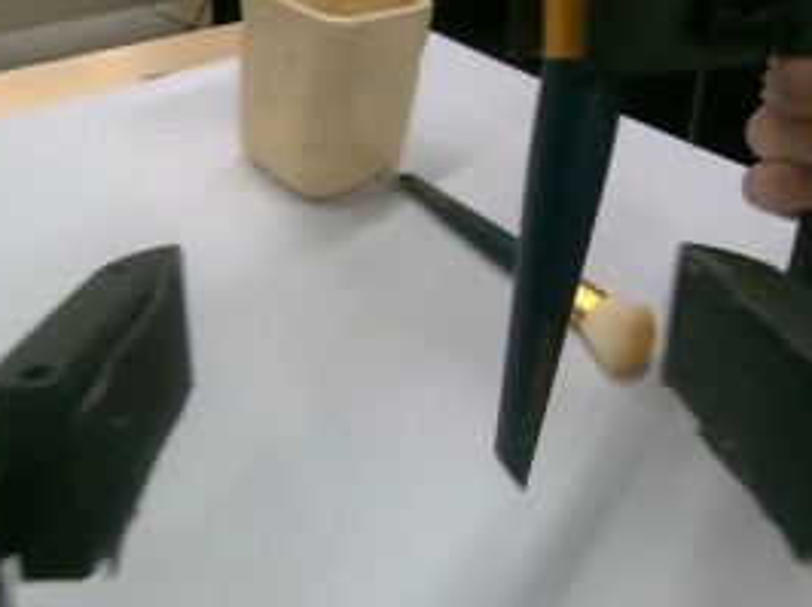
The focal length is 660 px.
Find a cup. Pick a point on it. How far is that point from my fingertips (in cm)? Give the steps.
Where the fingertips would meet: at (420, 285), depth: about 11.4 cm
Cup: at (334, 71), depth: about 32.8 cm
Ahead = object depth - fingertip depth = 32.8 - 11.4 = 21.4 cm
Right of the fingertips: about -2.5 cm
Down from the fingertips: about -9.2 cm
Straight-line distance = sqrt(ahead^2 + right^2 + down^2) = sqrt(21.4^2 + (-2.5)^2 + (-9.2)^2) = 23.4 cm
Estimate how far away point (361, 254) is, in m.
0.351
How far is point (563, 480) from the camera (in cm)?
25.8
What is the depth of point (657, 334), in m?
0.333
